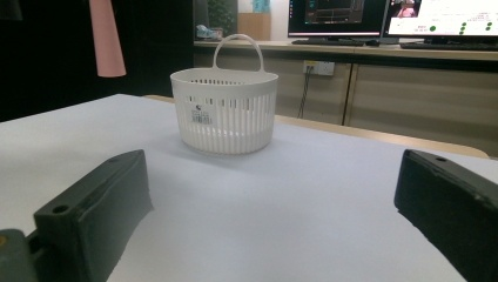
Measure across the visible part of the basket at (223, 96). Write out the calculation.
Physical size: about 14.5 cm
Edges: (175, 105), (276, 87)
Apparent size = sqrt((276 - 175)^2 + (105 - 87)^2) = 103 px
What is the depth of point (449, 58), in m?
1.110
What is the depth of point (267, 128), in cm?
36.5
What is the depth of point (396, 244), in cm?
21.0
